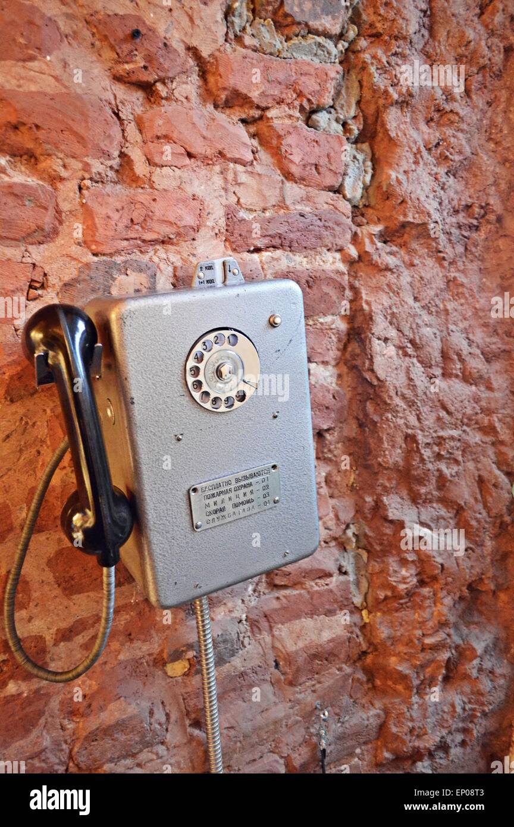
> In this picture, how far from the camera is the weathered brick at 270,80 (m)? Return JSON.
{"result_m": 0.811}
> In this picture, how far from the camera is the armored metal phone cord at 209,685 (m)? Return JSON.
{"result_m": 0.780}
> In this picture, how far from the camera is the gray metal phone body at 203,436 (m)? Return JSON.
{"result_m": 0.701}
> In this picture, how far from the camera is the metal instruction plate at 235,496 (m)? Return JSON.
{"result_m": 0.725}
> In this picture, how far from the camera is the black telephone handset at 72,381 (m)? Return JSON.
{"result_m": 0.650}
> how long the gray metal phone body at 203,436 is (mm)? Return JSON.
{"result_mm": 285}
